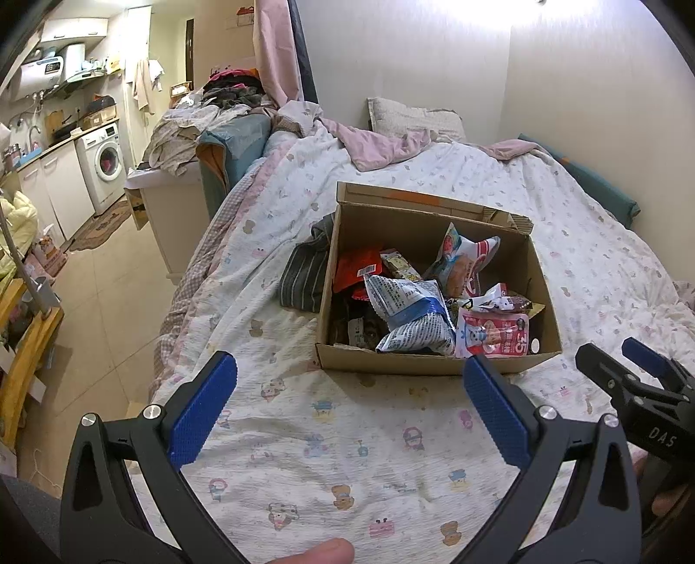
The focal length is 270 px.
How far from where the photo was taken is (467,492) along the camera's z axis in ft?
0.60

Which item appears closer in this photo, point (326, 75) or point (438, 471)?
point (438, 471)

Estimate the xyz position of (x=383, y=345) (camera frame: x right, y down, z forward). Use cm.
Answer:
(3.0, 5.9, 22.9)

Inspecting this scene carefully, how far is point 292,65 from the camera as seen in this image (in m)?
0.84

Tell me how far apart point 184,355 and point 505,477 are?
1.389 ft

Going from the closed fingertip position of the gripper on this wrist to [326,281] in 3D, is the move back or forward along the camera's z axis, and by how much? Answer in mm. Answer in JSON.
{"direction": "forward", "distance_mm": 133}

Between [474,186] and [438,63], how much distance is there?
1.20 meters

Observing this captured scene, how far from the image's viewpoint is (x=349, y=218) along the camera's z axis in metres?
0.34

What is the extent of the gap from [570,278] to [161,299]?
1457 mm

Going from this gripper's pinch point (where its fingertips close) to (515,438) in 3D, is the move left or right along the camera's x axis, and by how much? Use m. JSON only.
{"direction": "right", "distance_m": 0.052}

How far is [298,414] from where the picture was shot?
0.809ft

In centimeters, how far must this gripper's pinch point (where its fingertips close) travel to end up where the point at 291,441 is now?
16.9

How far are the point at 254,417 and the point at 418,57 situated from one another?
1882 millimetres

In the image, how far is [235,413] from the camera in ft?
0.80

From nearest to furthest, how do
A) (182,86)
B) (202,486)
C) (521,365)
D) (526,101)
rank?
(202,486) → (521,365) → (526,101) → (182,86)

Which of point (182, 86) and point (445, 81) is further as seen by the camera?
point (182, 86)

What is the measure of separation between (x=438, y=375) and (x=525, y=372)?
0.14m

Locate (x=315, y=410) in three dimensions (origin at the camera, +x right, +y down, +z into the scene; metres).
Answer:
(-0.035, 0.137, 0.253)

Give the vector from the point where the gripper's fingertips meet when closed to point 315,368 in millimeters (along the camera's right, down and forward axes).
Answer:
(-39, 69, 166)

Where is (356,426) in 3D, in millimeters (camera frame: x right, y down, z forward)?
(7, 152, 245)

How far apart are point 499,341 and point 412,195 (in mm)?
327

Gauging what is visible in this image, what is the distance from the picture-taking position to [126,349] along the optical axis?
2.600 feet

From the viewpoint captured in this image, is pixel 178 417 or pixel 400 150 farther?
pixel 400 150

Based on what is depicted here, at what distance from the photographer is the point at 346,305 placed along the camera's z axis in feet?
1.12

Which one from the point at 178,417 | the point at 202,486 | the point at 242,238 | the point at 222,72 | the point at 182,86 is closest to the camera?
the point at 178,417

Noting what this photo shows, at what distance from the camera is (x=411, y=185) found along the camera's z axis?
2.306 feet

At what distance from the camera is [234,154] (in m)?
0.46
